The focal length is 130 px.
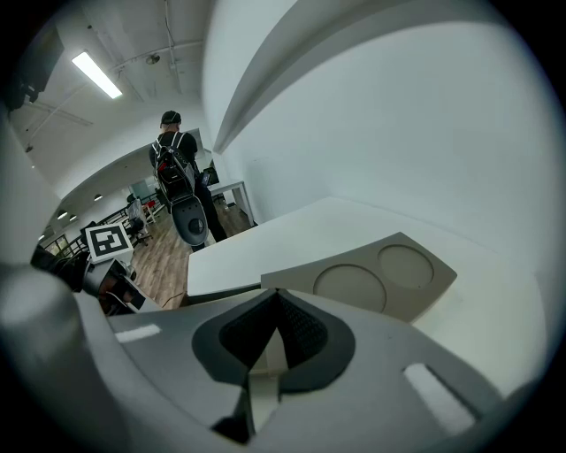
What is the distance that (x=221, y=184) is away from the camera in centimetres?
205.9

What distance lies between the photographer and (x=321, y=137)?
0.484 m

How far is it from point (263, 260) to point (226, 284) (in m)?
0.096

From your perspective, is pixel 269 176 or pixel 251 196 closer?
pixel 269 176

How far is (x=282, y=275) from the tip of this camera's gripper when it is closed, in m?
0.061

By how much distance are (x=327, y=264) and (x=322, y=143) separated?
524 mm

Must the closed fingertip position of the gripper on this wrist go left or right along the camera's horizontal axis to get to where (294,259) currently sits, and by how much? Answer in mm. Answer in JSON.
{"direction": "right", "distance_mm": 37}

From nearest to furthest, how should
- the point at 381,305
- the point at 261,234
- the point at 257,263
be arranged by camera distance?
the point at 381,305
the point at 257,263
the point at 261,234

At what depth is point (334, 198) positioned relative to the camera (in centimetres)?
54.2

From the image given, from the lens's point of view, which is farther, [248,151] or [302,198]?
[248,151]

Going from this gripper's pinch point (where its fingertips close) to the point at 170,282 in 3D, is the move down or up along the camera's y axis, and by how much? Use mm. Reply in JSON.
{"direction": "down", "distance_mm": 708}

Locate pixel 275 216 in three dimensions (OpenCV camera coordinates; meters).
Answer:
(-0.053, -0.073, 1.255)

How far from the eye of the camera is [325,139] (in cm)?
47.4

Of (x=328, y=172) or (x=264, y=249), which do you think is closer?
(x=264, y=249)

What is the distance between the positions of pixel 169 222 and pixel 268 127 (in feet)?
15.152

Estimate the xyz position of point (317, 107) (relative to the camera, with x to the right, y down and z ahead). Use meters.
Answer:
(0.144, -0.467, 0.425)

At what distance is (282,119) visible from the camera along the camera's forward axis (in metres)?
0.624

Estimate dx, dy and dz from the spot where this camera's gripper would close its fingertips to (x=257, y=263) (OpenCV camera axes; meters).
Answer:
(-0.046, 0.036, 0.186)

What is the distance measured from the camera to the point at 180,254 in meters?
1.892

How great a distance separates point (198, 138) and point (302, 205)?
3863mm

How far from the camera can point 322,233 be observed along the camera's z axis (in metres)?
0.347

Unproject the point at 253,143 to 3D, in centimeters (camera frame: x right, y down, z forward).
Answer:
(-24.5, -71.3, 107.0)

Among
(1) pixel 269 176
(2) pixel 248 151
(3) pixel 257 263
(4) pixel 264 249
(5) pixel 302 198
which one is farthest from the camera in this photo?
(2) pixel 248 151

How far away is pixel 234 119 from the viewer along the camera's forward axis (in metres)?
1.142

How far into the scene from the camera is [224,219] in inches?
112.59

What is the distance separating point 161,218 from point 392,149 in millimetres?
5938

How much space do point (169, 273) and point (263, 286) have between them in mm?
2161
